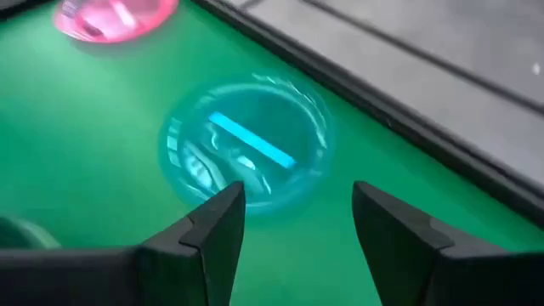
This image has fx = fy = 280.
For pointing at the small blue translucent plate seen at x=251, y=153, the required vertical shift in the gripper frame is down.
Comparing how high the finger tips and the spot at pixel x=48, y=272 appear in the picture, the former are higher.
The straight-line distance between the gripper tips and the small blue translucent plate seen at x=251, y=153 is 148 mm.
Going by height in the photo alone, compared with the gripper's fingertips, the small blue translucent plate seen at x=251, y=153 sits higher.
